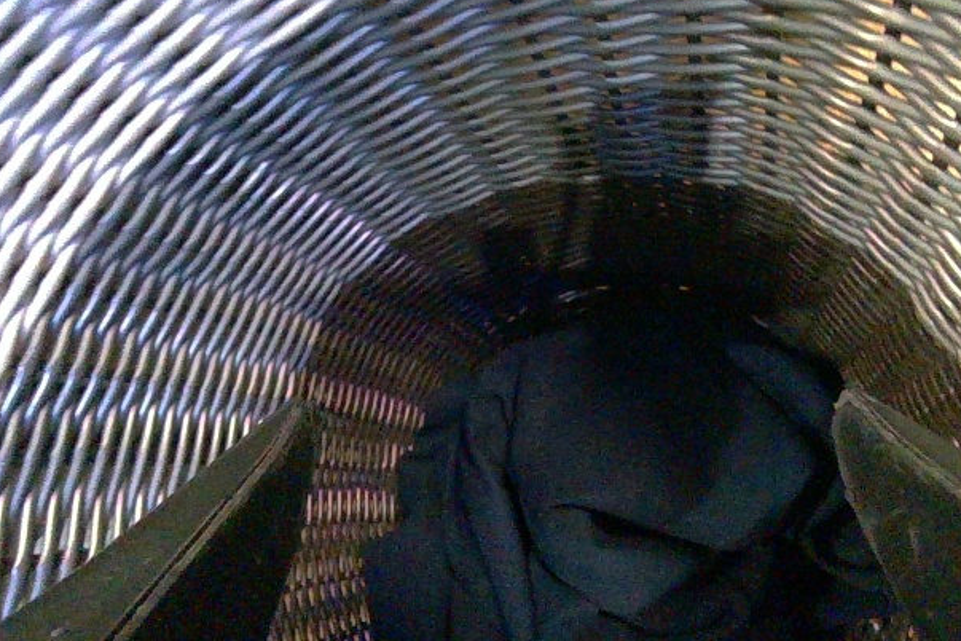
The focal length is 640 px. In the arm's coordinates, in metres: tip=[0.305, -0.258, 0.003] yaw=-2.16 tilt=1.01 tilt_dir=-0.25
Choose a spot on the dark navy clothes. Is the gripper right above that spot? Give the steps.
Dark navy clothes: pixel (617, 498)
Where the gripper would land: (763, 493)
Gap right in the image ≈ -0.060 m
Gap up in the image ≈ -0.003 m
Image right, in the arm's axes = (cos(yaw), sin(yaw)) = (cos(-2.16), sin(-2.16)) = (-0.556, -0.831)
Image up, in the arm's axes = (-sin(yaw), cos(yaw)) = (0.831, -0.556)
Move = gap right · image right + gap up · image up = -0.060 · (-0.556, -0.831) + (-0.003) · (0.831, -0.556) = (0.031, 0.052) m
New position = tip + move = (0.305, -0.258) + (0.031, 0.052) = (0.336, -0.206) m
Length of the move = √(0.031² + 0.052²) = 0.061 m
Lined up (within 0.02 m)? 0.061 ≥ 0.02, so no
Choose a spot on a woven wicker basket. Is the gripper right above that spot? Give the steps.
Woven wicker basket: pixel (316, 163)
Where the gripper would land: (763, 493)
Gap right in the image ≈ -0.143 m
Gap up in the image ≈ 0.128 m
Image right, in the arm's axes = (cos(yaw), sin(yaw)) = (cos(-2.16), sin(-2.16)) = (-0.556, -0.831)
Image up, in the arm's axes = (-sin(yaw), cos(yaw)) = (0.831, -0.556)
Move = gap right · image right + gap up · image up = -0.143 · (-0.556, -0.831) + 0.128 · (0.831, -0.556) = (0.186, 0.048) m
New position = tip + move = (0.305, -0.258) + (0.186, 0.048) = (0.491, -0.210) m
Length of the move = √(0.186² + 0.048²) = 0.192 m
Lined up (within 0.02 m)? 0.192 ≥ 0.02, so no
